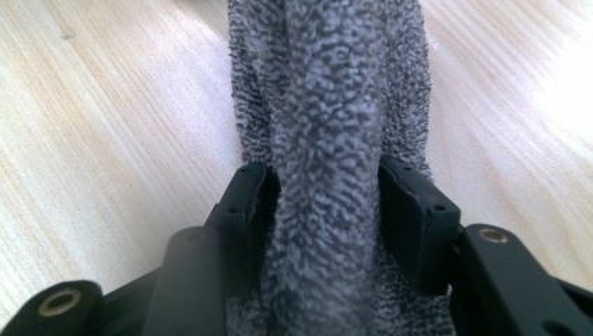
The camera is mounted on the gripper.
The spot at pixel (400, 188) has a depth from the camera of 8 centimeters.
Seen from the camera, the cloth near (329, 105) lies at a depth of 7 centimeters.
Measured in 3D, the distance from the spot at pixel (221, 105) to the spot at pixel (400, 188) is 8 centimeters.
The spot at pixel (27, 109) lies at roughly 12 centimeters from the camera.
The z-distance from the camera to the spot at pixel (327, 195) is 7 centimeters.
Looking through the camera, the spot at pixel (329, 219) is about 7 centimeters away.
